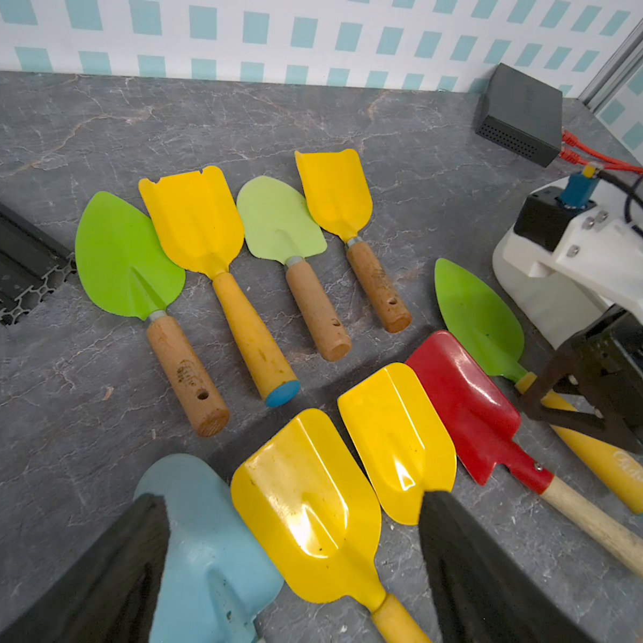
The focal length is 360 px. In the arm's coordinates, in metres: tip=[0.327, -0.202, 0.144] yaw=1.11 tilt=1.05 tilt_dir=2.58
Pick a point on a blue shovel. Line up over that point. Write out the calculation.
Blue shovel: at (203, 545)
Spot straight below the gripper: (246, 538)
Offset right in the picture ≈ -0.023 m
Offset up in the picture ≈ -0.004 m
Picture right, in the arm's axes = (cos(yaw), sin(yaw)) = (cos(1.11), sin(1.11)) = (0.445, 0.896)
Picture up, in the arm's axes = (-sin(yaw), cos(yaw)) = (-0.896, 0.445)
Move = offset right * picture right + offset up * picture up = -0.023 * (0.445, 0.896) + (-0.004) * (-0.896, 0.445) = (-0.007, -0.022) m
New position = tip + move = (0.327, -0.202) + (-0.007, -0.022) = (0.320, -0.224) m
Length of the move = sqrt((-0.007)^2 + (-0.022)^2) = 0.023 m
Lined up before moving (within 0.02 m)? 0.023 >= 0.02, so no
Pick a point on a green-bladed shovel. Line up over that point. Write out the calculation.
Green-bladed shovel: at (479, 318)
Spot straight below the gripper: (246, 538)
Offset right in the picture ≈ 0.196 m
Offset up in the picture ≈ 0.159 m
Picture right, in the arm's axes = (cos(yaw), sin(yaw)) = (cos(1.11), sin(1.11)) = (0.445, 0.896)
Picture up, in the arm's axes = (-sin(yaw), cos(yaw)) = (-0.896, 0.445)
Move = offset right * picture right + offset up * picture up = 0.196 * (0.445, 0.896) + 0.159 * (-0.896, 0.445) = (-0.055, 0.246) m
New position = tip + move = (0.327, -0.202) + (-0.055, 0.246) = (0.272, 0.044) m
Length of the move = sqrt((-0.055)^2 + 0.246^2) = 0.252 m
Lined up before moving (within 0.02 m)? 0.252 >= 0.02, so no
